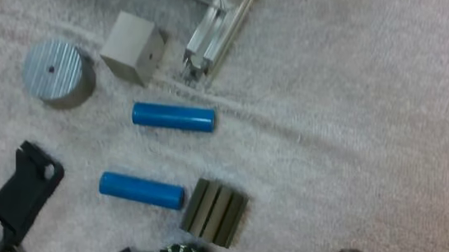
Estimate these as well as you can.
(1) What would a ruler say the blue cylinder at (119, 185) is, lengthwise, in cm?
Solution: Estimated 6.6 cm.
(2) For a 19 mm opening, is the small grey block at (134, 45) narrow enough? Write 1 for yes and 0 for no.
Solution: 0
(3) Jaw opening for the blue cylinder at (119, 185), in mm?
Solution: Best guess: 17 mm.
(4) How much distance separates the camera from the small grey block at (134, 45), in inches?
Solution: Roughly 14.9 in.
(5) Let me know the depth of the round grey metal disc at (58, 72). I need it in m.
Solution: The depth is 0.394 m.
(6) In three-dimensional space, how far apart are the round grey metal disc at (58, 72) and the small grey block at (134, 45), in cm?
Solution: Looks like 6.6 cm.
